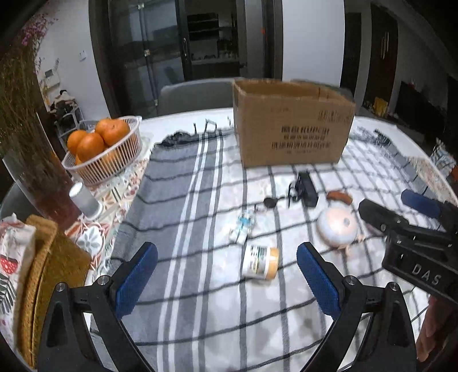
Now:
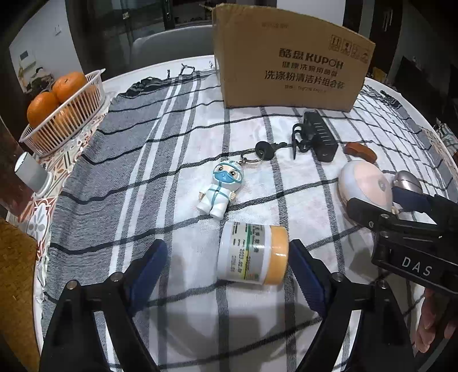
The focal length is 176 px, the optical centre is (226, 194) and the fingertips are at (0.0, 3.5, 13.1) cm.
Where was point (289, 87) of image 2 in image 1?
[289, 153]
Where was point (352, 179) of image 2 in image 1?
[325, 221]
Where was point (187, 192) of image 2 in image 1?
[222, 228]
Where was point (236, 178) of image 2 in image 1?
[251, 221]
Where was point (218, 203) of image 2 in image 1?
[241, 235]
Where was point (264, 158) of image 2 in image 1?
[269, 208]
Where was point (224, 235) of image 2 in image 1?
[246, 251]
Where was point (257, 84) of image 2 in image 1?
[266, 152]
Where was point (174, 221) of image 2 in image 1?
[214, 245]
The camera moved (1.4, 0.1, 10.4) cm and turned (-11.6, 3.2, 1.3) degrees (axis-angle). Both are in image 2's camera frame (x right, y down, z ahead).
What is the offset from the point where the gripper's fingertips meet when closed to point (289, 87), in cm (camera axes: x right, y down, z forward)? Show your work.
Match in image 1: (289, 153)
Lens distortion: too large to triangulate
Depth ≈ 20.1 cm
Right of the camera ≈ 8.7 cm
Down from the camera ≈ -14.8 cm
From the fingertips = (right, down, depth) - fingertips = (8.7, -14.8, 20.1) - (0.0, 3.5, 13.1) = (8.7, -18.3, 7.0) cm
Between the fingers? no
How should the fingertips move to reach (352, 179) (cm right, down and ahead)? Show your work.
Match in image 1: (325, 221)
Lens distortion: too large to triangulate
Depth ≈ 13.2 cm
Right of the camera ≈ 11.6 cm
Down from the camera ≈ -1.4 cm
From the fingertips = (right, down, depth) - fingertips = (11.6, -1.4, 13.2) - (0.0, 3.5, 13.1) = (11.6, -4.9, 0.1) cm
Between the fingers? no
